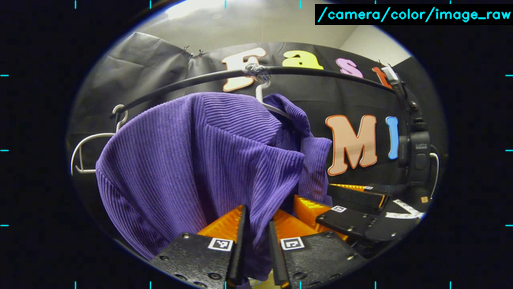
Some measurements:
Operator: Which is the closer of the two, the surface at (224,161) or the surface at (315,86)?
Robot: surface at (224,161)
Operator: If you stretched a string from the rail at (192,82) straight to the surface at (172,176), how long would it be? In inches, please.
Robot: 7.0
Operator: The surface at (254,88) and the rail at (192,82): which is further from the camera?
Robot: surface at (254,88)
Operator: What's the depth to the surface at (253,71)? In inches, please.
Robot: 6.6
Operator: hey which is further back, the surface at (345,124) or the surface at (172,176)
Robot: surface at (345,124)
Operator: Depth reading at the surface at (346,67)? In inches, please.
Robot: 19.5
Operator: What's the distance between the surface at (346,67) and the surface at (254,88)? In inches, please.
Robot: 24.5
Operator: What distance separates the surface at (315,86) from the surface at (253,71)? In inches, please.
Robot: 18.8
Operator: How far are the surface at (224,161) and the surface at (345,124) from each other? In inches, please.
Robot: 21.7
